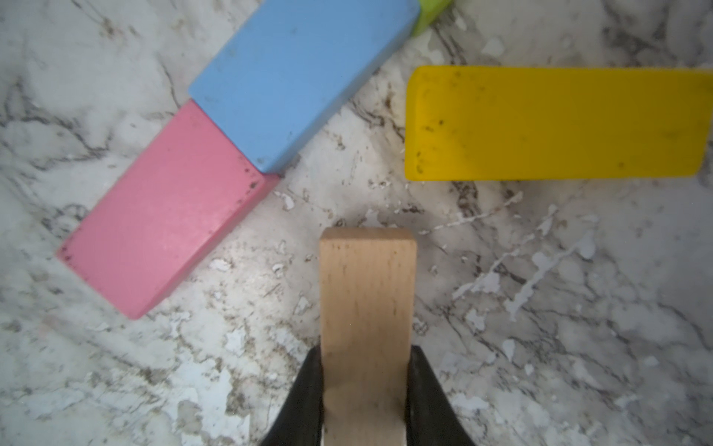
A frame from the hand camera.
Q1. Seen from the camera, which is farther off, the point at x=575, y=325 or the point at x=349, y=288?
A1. the point at x=575, y=325

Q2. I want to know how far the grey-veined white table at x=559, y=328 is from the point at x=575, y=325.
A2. 0.3 inches

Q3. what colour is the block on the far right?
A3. it's yellow.

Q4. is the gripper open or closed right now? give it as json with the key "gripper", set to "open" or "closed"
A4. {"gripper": "closed"}

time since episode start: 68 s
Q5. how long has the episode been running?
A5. it's been running for 68 seconds.

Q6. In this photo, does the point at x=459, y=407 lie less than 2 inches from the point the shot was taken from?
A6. no

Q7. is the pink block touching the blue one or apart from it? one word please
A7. touching

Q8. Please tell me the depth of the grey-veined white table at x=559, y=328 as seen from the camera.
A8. 4.1 inches

